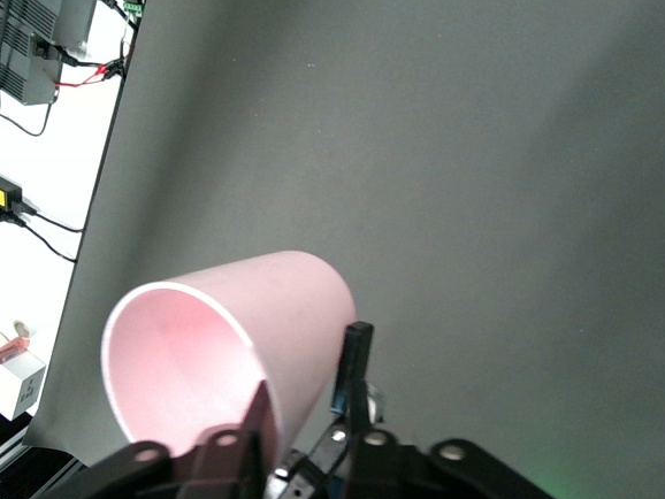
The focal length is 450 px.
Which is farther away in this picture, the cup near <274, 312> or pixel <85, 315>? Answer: Pixel <85, 315> lies farther out.
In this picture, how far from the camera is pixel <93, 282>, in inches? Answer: The camera is 32.0 in from pixel <93, 282>.
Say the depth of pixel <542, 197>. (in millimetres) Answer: Roughly 531 mm from the viewpoint.
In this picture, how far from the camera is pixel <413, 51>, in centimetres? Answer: It's about 51.7 cm away.
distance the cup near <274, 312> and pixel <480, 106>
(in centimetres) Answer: Looks like 45.4 cm.
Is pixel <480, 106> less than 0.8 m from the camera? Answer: Yes
